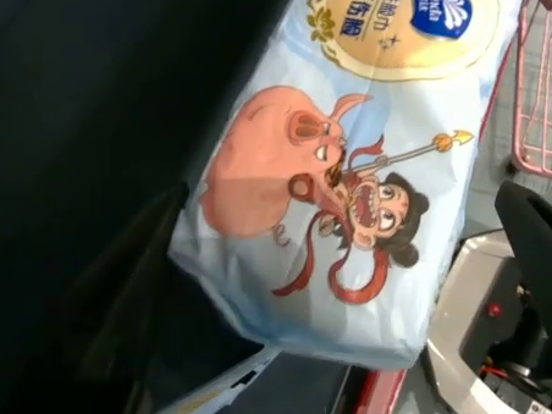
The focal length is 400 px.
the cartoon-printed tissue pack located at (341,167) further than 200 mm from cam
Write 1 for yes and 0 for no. 0
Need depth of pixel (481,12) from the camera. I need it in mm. About 119 mm.
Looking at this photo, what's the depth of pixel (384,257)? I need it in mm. About 100 mm.
